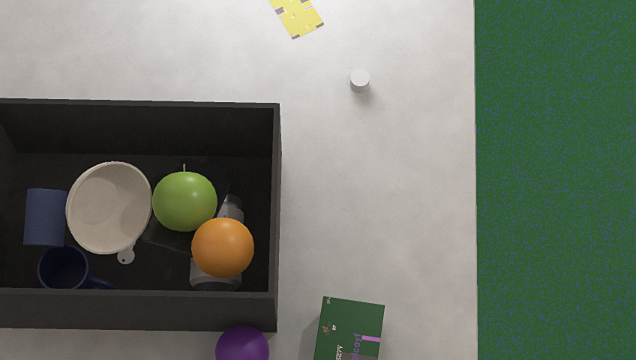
From the lens, the bowl at 109,207 is about 1.58 metres away.
The camera sees the mug at 69,270 at a depth of 1.67 metres.
Pixel 216,311 appears at a camera distance of 1.55 metres.
The camera is separated from the cap at 359,81 by 1.76 metres.
Going straight from the bowl at 109,207 to the mug at 69,270 covers 0.14 metres.
Looking through the camera, pixel 574,142 is about 2.68 metres away.
Of the two, pixel 63,145 and pixel 615,202, the one nearest the camera is pixel 63,145.
Pixel 97,180 and pixel 442,223 are 0.48 metres apart.
